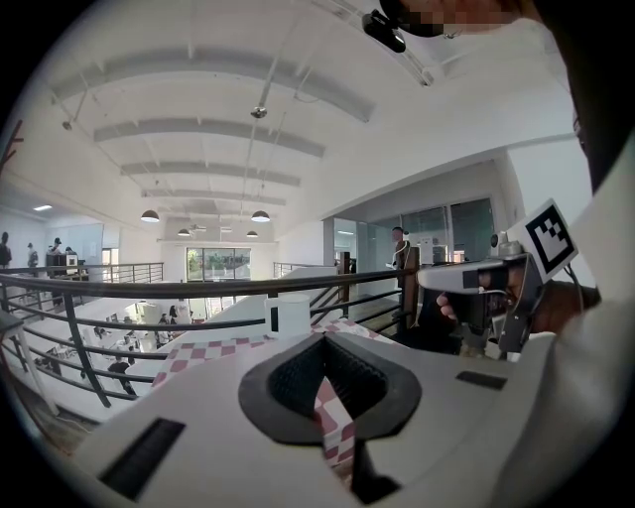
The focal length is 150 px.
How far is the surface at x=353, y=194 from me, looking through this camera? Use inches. 95.3 in, roughly.
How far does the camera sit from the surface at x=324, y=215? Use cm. Its depth is about 343.2 cm.
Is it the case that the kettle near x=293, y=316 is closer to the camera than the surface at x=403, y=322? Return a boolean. true
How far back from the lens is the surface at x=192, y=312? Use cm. Maybe 584.0 cm.
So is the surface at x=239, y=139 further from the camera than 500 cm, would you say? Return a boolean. false
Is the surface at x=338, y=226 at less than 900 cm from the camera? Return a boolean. true
